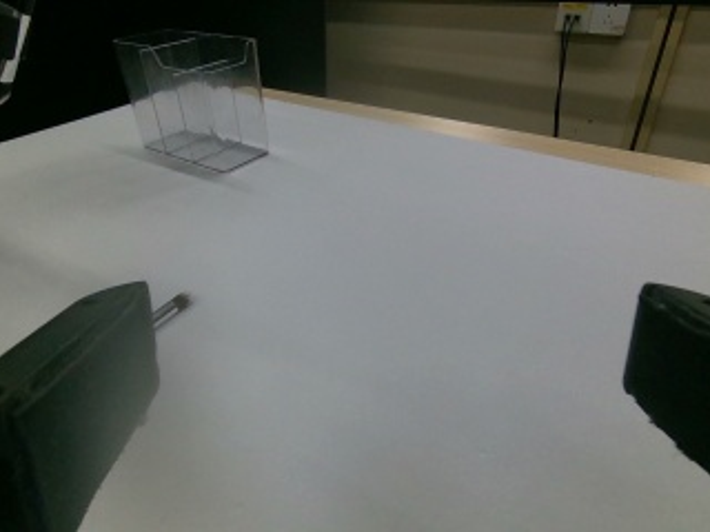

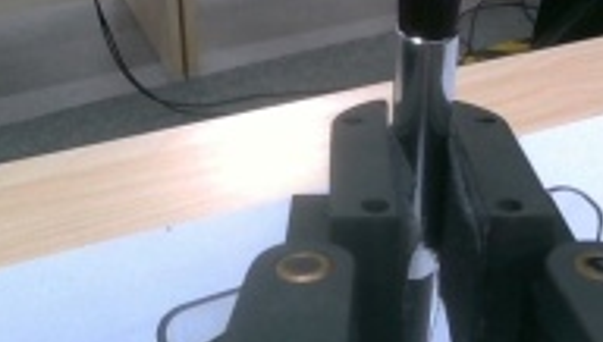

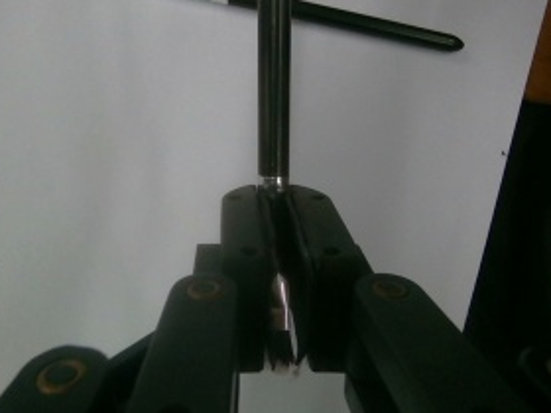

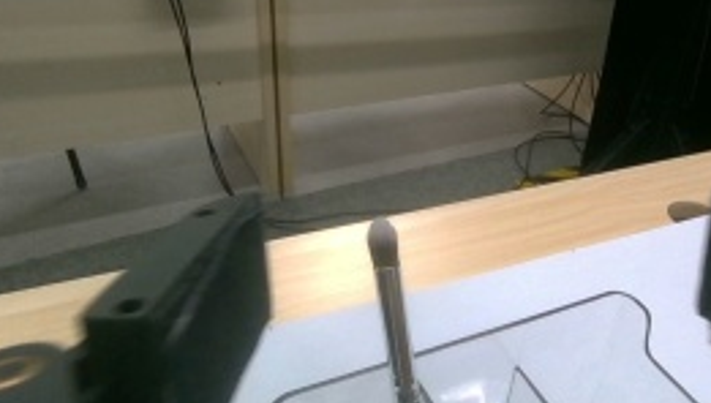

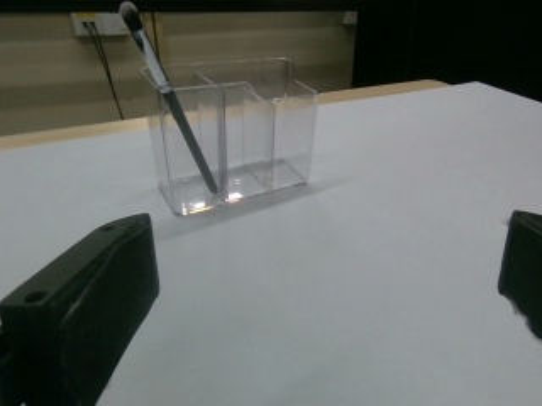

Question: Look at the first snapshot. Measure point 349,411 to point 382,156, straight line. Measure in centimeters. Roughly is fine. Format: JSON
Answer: {"value_cm": 28}

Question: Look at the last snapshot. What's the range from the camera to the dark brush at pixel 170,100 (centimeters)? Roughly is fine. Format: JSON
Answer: {"value_cm": 24}

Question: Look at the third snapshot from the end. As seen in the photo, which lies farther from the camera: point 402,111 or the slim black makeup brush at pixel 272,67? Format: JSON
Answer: {"value": "point 402,111"}

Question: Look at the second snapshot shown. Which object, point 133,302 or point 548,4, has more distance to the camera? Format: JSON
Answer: {"value": "point 548,4"}

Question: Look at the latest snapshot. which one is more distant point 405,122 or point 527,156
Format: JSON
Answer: {"value": "point 405,122"}

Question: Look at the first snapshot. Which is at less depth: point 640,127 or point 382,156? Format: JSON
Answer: {"value": "point 382,156"}

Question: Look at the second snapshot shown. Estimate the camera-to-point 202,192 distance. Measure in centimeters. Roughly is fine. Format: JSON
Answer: {"value_cm": 37}

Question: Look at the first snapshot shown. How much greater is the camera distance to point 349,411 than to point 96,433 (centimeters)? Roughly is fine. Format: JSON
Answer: {"value_cm": 14}

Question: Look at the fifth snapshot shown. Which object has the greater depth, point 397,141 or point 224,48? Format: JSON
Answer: {"value": "point 224,48"}

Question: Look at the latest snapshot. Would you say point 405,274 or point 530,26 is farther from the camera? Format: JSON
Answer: {"value": "point 530,26"}

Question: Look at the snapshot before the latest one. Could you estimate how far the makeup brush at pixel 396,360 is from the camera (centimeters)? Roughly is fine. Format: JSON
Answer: {"value_cm": 17}

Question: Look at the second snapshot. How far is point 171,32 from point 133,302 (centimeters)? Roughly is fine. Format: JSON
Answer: {"value_cm": 130}

